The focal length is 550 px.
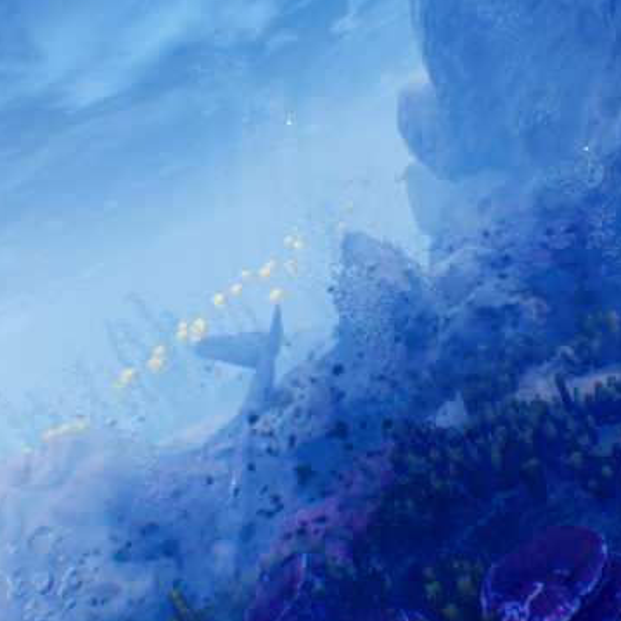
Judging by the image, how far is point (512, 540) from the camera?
17.7 ft

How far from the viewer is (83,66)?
15.8m

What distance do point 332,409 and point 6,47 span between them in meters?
11.5

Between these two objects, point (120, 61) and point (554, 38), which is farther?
point (120, 61)

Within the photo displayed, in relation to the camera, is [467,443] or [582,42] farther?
[582,42]

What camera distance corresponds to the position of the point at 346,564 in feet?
26.9

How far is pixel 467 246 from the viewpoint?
51.5 feet

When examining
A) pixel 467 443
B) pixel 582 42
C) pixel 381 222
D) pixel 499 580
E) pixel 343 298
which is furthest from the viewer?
pixel 381 222

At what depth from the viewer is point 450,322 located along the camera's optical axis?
37.8 feet

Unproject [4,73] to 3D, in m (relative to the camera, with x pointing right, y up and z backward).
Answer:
(-7.39, 5.88, -14.35)

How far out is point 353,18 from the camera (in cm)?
2219

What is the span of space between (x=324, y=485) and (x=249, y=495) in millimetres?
1907

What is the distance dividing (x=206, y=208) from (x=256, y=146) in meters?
15.0

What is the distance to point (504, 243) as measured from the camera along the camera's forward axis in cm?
1321

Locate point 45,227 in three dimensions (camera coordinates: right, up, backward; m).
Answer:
(-13.13, 4.33, -29.82)

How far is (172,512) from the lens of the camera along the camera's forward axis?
14.1m

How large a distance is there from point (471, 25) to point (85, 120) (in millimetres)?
13147

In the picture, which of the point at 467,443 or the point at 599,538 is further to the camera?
the point at 467,443

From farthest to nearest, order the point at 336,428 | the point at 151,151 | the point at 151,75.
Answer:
the point at 151,151 > the point at 151,75 > the point at 336,428

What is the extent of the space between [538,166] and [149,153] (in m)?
18.9

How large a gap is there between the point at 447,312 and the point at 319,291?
3663cm

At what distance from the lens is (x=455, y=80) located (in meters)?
14.5

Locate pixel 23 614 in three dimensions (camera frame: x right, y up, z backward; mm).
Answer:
(-5794, -6236, -12752)
